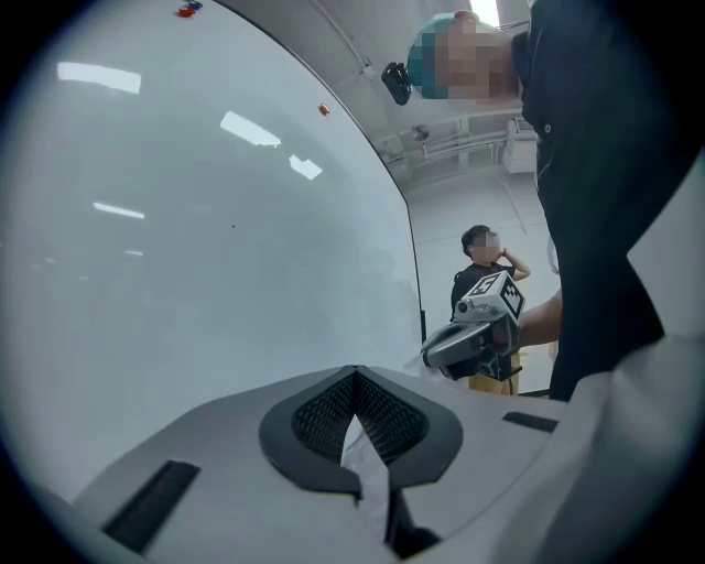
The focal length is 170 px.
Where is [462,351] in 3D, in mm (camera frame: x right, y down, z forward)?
(134, 86, 177)

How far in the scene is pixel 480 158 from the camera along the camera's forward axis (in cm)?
174.4

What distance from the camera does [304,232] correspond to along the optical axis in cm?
18.5

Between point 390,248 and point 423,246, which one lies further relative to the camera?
point 423,246

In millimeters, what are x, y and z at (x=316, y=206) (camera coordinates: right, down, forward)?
(-49, -101, 207)

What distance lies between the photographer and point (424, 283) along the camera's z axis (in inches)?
82.75

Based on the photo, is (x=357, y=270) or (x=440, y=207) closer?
(x=357, y=270)

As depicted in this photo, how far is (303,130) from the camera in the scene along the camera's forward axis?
0.643 ft

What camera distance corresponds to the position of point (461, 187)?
200.7cm

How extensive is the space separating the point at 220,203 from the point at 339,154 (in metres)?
0.263

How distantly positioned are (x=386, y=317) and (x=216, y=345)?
314 millimetres

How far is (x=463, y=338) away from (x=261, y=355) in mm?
222

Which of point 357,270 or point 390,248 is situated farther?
point 390,248

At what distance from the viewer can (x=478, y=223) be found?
6.089ft

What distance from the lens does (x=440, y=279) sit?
79.18 inches

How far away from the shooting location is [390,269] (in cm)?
42.4

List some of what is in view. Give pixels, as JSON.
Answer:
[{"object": "paper", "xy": [366, 475]}]

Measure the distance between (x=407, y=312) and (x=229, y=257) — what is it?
0.494 metres
